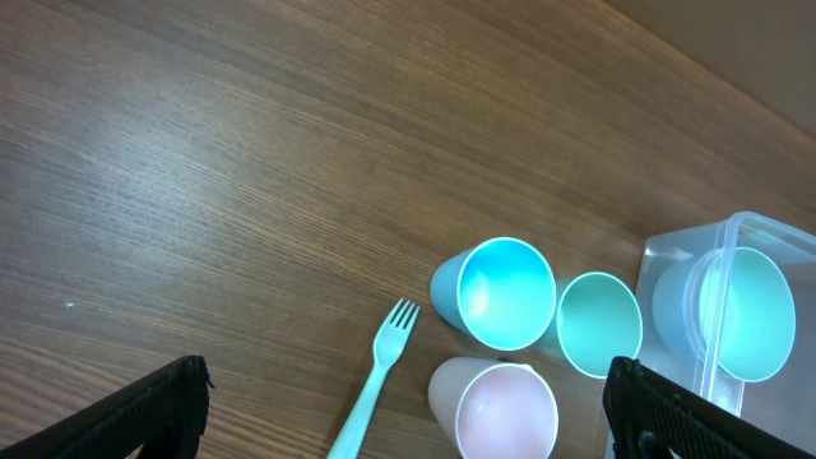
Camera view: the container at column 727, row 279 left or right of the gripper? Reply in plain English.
The lateral correction needed for the container at column 727, row 279 is to the right.

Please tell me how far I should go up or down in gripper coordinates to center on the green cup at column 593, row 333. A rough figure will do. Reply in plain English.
In the gripper's own frame, the vertical correction needed to align with the green cup at column 593, row 333 is 15 centimeters down.

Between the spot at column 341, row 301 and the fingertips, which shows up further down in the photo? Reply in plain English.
The fingertips are further down in the photo.

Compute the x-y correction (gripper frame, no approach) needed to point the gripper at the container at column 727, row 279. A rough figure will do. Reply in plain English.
Aligning the claw with the container at column 727, row 279 in the gripper's frame takes 25 centimeters right and 10 centimeters down.

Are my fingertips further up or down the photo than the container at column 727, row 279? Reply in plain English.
The fingertips are further down in the photo.

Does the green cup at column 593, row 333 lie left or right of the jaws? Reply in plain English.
Relative to my fingers, the green cup at column 593, row 333 is on my right.

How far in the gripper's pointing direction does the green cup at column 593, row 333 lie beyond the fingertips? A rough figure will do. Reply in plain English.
The along-axis distance from the fingertips to the green cup at column 593, row 333 works out to 19 centimeters.

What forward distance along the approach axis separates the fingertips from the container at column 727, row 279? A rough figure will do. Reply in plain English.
The container at column 727, row 279 lies ahead of the gripper tips, along the gripper axis, by 20 centimeters.

